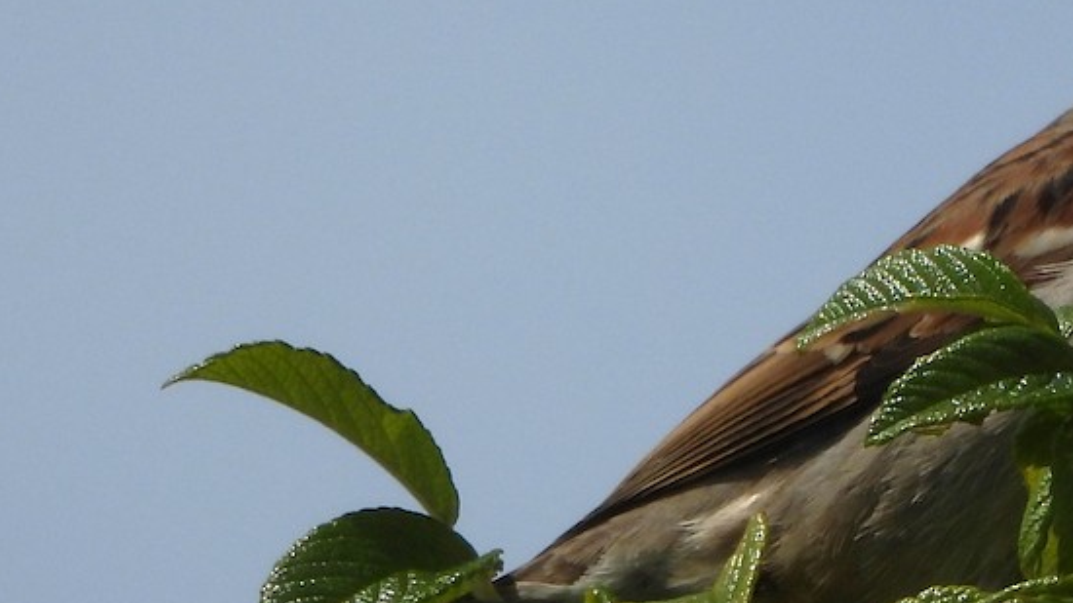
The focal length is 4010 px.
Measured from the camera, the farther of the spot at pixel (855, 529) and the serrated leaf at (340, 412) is the spot at pixel (855, 529).
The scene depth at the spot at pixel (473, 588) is 17.5 inches.
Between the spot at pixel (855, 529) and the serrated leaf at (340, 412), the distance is 8.5 inches.
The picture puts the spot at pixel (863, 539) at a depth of 25.8 inches.
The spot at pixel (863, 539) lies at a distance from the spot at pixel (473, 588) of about 8.4 inches.
